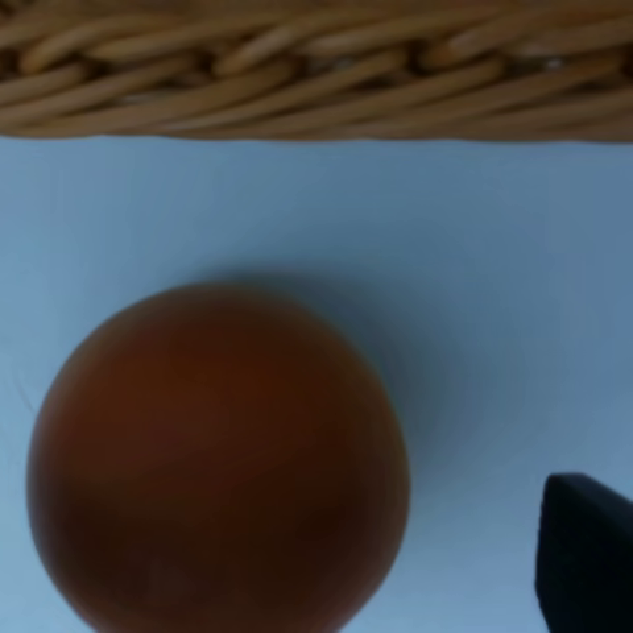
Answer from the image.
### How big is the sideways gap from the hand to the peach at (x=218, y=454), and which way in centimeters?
0.3cm left

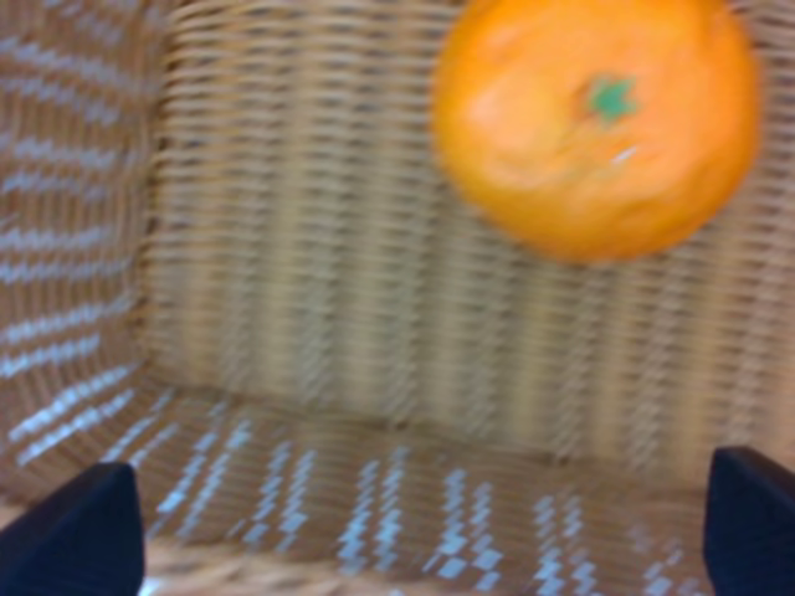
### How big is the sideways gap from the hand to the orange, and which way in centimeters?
3.6cm right

